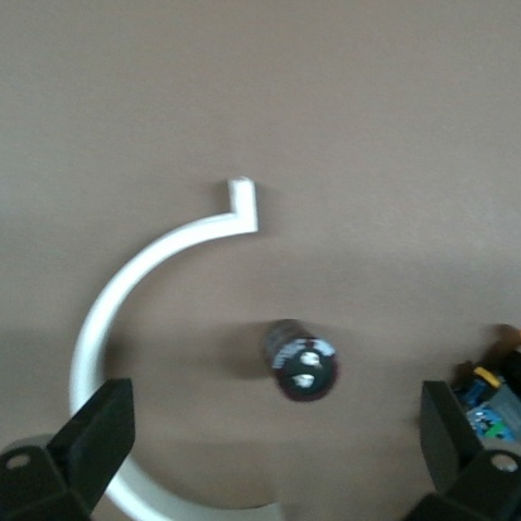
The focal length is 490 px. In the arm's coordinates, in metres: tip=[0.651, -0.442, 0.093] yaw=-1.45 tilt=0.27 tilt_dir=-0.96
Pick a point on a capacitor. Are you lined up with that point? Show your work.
Capacitor: pixel (303, 361)
Where the gripper would land: (246, 349)
Offset right in the picture ~ 0.020 m
Offset up in the picture ~ 0.004 m
Picture right, in the arm's axes = (cos(yaw), sin(yaw)) = (cos(-1.45), sin(-1.45)) = (0.121, -0.993)
Picture up, in the arm's axes = (-sin(yaw), cos(yaw)) = (0.993, 0.121)
Move = offset right * picture right + offset up * picture up = 0.020 * (0.121, -0.993) + 0.004 * (0.993, 0.121) = (0.006, -0.019) m
New position = tip + move = (0.651, -0.442) + (0.006, -0.019) = (0.657, -0.461) m
Distance to move = sqrt(0.006**2 + (-0.019)**2) = 0.01992 m
Lined up (within 0.02 m)? 0.01992 < 0.02, so yes
